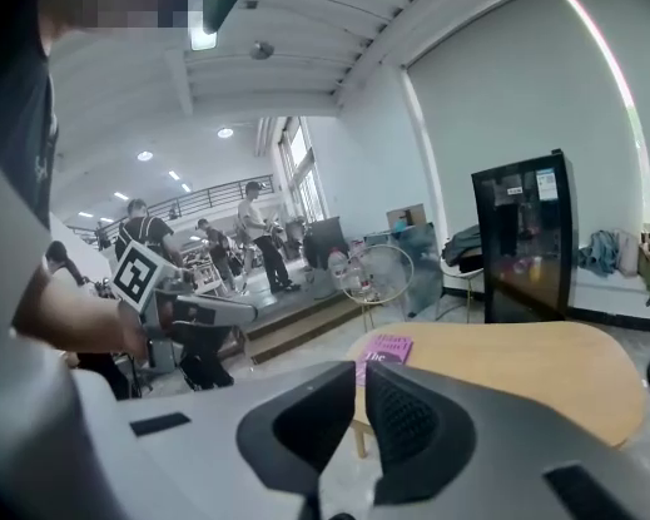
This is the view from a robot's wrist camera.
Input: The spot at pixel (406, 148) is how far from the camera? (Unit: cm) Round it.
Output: 170 cm
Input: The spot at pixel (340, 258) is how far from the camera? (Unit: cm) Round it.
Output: 238 cm
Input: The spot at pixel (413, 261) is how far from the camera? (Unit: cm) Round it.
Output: 155 cm
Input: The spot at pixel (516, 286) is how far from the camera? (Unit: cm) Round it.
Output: 54 cm
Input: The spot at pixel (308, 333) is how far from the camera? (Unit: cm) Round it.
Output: 180 cm
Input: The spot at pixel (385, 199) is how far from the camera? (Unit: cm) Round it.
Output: 224 cm
